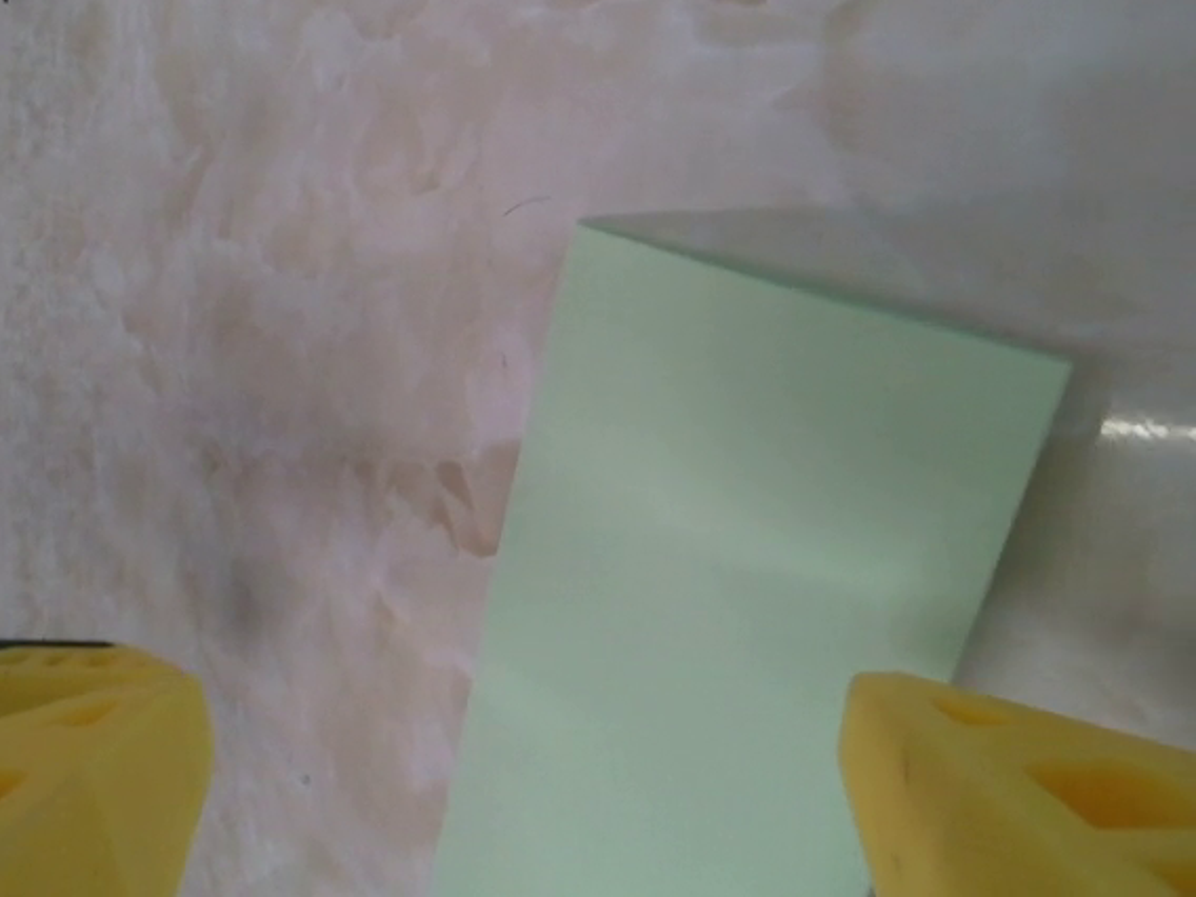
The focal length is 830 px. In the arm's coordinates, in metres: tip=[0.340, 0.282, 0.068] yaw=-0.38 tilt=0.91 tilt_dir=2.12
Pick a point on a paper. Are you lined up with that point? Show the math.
Paper: at (754, 580)
Spot straight below the gripper: (785, 626)
Offset right in the image ≈ -0.006 m
Offset up in the image ≈ 0.007 m
Image right, in the arm's axes = (cos(yaw), sin(yaw)) = (cos(-0.38), sin(-0.38)) = (0.929, -0.371)
Image up, in the arm's axes = (-sin(yaw), cos(yaw)) = (0.371, 0.929)
Move = offset right · image right + offset up · image up = -0.006 · (0.929, -0.371) + 0.007 · (0.371, 0.929) = (-0.003, 0.009) m
Goal = tip + move = (0.340, 0.282) + (-0.003, 0.009) = (0.337, 0.291) m
Distance to move = √((-0.003)² + 0.009²) = 0.009 m
Lined up (within 0.02 m)? 0.009 < 0.02, so yes
